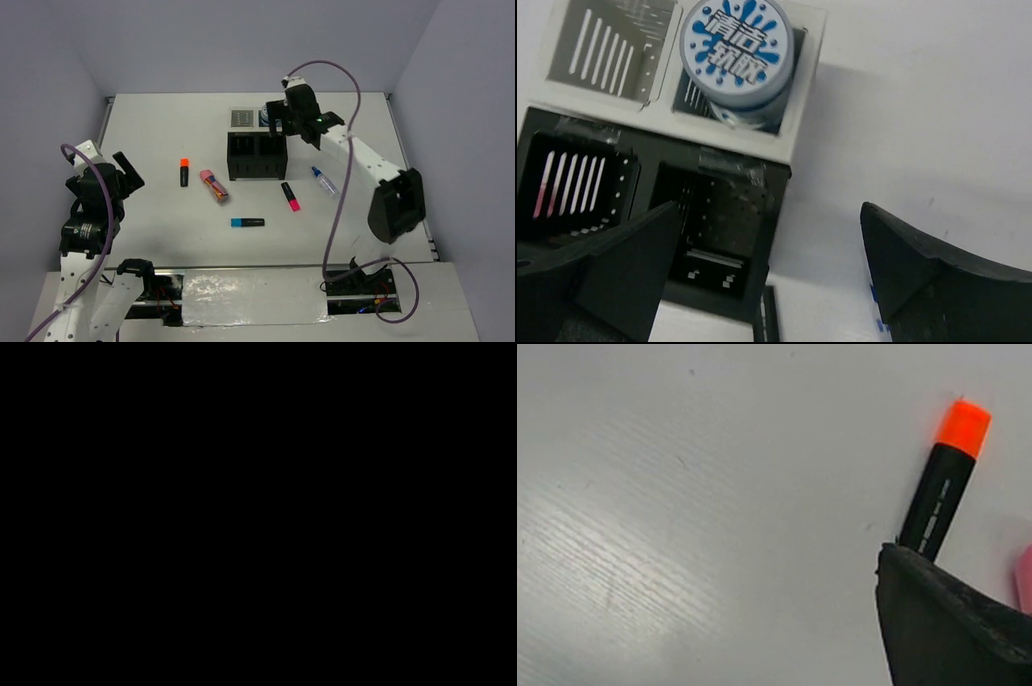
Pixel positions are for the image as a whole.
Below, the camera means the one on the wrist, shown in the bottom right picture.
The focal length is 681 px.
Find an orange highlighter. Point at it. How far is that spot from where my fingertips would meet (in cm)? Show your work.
Where the fingertips would meet: at (688, 555), depth: about 14.9 cm
Orange highlighter: at (942, 482), depth: about 40.0 cm
Ahead = object depth - fingertip depth = 40.0 - 14.9 = 25.1 cm
Right of the fingertips: about 14.0 cm
Down from the fingertips: about -1.5 cm
Straight-line distance = sqrt(ahead^2 + right^2 + down^2) = sqrt(25.1^2 + 14.0^2 + (-1.5)^2) = 28.8 cm
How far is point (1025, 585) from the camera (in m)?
0.385
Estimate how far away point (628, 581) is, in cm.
37.6
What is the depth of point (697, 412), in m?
0.405
